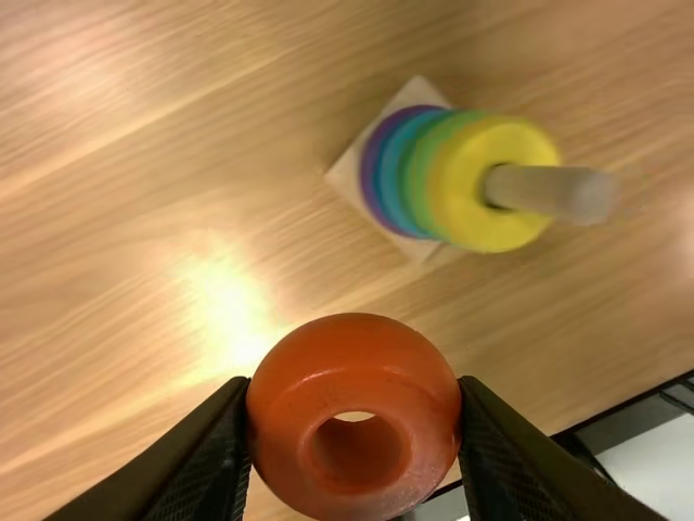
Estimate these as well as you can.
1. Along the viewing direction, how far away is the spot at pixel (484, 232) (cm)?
15.2 centimeters
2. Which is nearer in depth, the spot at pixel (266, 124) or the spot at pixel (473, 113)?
the spot at pixel (473, 113)
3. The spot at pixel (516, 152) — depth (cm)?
14.6 centimeters
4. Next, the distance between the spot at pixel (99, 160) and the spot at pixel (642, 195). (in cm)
36.9 centimeters
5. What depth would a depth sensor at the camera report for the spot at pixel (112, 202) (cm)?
26.6 centimeters
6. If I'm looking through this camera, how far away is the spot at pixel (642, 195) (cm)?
30.4 centimeters
